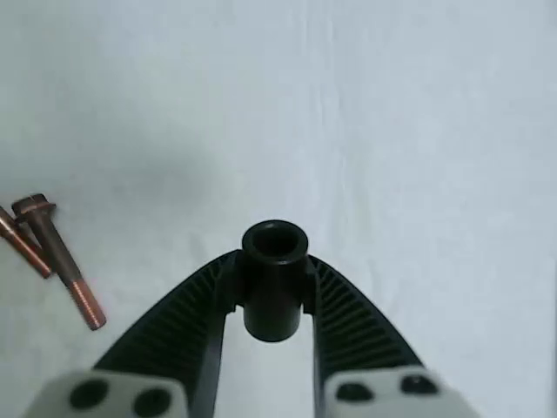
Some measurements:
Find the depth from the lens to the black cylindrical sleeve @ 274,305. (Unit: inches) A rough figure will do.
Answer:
5 inches
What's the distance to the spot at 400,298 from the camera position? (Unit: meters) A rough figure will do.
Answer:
0.21 meters
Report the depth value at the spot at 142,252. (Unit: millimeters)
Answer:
210 millimeters
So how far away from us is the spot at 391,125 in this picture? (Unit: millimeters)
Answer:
200 millimeters
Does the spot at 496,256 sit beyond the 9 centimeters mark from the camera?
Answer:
yes
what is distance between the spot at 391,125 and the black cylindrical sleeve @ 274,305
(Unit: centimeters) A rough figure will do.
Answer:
12 centimeters
